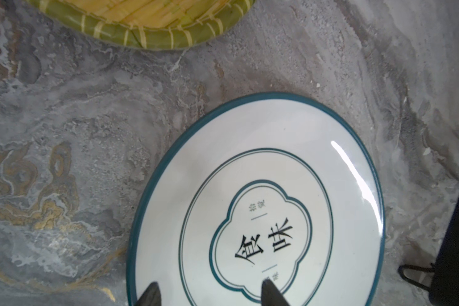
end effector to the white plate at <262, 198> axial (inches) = 2.8
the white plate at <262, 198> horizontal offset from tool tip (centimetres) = right by 4.1
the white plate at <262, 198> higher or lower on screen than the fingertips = higher
